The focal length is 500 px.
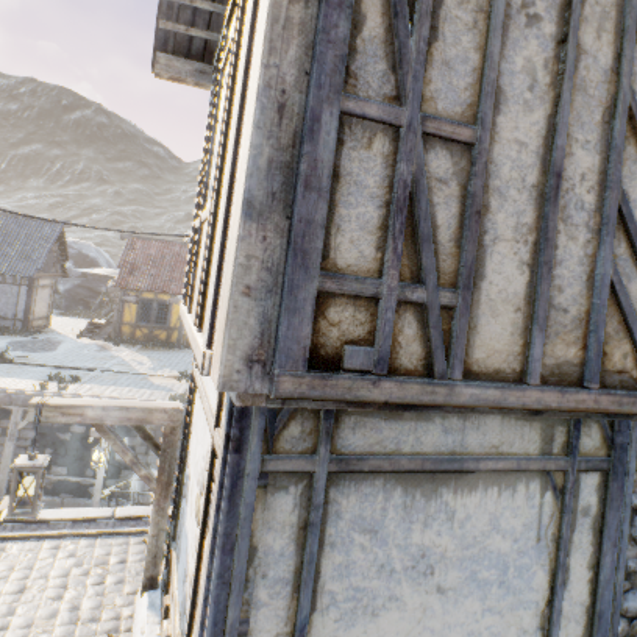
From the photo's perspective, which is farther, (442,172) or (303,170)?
(442,172)

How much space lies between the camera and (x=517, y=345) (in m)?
2.89

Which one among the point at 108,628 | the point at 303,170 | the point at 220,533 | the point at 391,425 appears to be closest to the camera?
the point at 303,170

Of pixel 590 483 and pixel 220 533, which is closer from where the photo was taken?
pixel 220 533

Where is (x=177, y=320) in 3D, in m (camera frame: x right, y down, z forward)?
(-7.68, 0.00, 27.80)

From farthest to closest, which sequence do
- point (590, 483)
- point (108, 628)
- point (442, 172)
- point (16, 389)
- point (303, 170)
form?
point (16, 389) > point (108, 628) > point (590, 483) > point (442, 172) > point (303, 170)

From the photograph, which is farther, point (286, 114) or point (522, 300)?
point (522, 300)

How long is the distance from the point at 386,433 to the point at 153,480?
348cm

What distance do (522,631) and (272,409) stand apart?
258 centimetres

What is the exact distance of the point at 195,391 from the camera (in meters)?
5.42

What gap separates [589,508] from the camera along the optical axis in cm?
395

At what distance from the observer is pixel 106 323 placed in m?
28.4

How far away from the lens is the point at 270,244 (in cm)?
243

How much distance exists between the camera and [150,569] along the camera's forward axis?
5.88m

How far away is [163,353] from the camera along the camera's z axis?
25704 mm

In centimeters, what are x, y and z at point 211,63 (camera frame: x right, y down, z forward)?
(-139, -334, 624)

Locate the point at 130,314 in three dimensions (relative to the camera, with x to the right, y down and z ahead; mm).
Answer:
(-10106, -343, 27484)

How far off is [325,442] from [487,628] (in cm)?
192

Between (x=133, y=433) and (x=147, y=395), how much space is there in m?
1.41

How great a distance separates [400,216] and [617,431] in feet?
8.95

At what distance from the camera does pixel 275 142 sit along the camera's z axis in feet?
7.82

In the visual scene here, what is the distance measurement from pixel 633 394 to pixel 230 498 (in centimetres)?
255

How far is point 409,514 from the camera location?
137 inches
